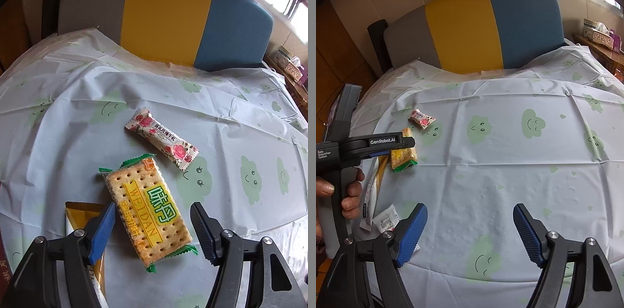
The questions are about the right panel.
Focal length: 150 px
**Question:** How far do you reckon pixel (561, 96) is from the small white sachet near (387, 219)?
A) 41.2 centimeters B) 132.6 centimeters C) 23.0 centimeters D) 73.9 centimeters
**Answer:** A

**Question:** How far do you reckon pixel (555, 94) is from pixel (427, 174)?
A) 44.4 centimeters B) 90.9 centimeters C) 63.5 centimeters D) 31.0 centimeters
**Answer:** D

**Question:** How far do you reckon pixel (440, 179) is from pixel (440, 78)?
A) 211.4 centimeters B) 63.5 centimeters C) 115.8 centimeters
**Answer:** B

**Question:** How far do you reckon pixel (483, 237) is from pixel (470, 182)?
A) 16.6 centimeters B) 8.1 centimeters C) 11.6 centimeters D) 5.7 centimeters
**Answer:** B

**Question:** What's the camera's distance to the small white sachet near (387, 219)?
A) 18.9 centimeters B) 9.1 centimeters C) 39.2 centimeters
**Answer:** A

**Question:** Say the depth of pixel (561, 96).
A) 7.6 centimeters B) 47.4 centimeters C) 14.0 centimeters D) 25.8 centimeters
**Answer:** D

